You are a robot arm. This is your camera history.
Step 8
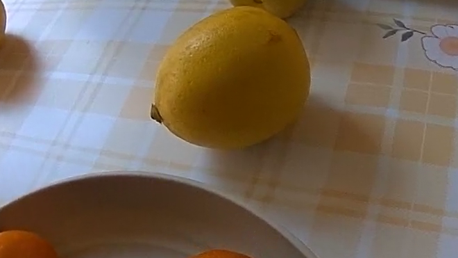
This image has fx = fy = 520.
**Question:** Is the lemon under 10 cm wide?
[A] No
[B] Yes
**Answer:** [B] Yes

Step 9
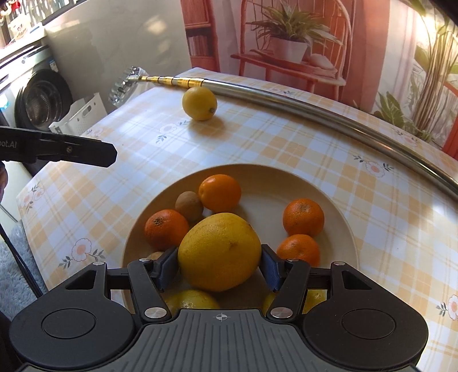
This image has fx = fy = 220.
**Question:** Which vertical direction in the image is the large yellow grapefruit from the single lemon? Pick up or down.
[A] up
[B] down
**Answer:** [B] down

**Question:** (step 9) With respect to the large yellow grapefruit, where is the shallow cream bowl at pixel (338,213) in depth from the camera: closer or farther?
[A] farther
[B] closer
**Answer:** [A] farther

